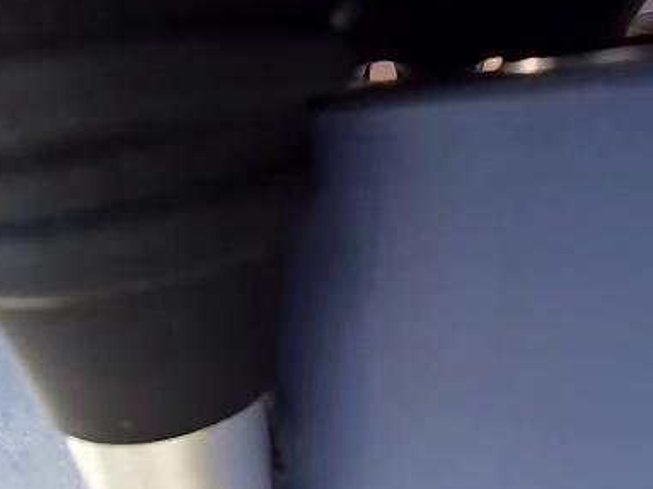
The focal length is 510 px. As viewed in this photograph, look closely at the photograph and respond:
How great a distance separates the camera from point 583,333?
3.42 inches

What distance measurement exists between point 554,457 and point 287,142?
0.091 metres

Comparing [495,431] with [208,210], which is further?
[495,431]

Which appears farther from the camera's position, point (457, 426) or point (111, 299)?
point (457, 426)

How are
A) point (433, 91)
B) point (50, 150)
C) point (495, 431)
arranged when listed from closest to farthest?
point (50, 150)
point (433, 91)
point (495, 431)

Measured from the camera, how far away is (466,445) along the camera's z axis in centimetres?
11.7

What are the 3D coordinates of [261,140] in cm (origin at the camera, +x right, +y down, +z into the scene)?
(-0.8, -1.3, 6.9)

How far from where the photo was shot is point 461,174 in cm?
9.3

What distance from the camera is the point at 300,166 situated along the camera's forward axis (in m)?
0.076

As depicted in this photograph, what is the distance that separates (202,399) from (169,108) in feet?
0.136

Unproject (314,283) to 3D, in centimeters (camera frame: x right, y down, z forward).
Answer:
(-0.3, 0.8, 10.5)

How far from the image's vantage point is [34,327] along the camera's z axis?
7.1cm

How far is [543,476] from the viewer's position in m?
0.109

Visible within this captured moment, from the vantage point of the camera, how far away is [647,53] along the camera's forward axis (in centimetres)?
7.9

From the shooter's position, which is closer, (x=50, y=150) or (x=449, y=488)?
(x=50, y=150)

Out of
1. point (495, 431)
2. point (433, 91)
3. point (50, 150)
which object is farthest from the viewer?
point (495, 431)

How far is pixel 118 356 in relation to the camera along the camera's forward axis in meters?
0.072

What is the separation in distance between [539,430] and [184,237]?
91 millimetres

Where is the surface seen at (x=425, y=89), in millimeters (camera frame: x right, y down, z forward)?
(15, -23, 83)

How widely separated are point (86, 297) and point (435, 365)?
7.9cm

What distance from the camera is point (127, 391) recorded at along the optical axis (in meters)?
0.074

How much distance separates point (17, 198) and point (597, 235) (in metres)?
0.085

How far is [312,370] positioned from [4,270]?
0.216ft
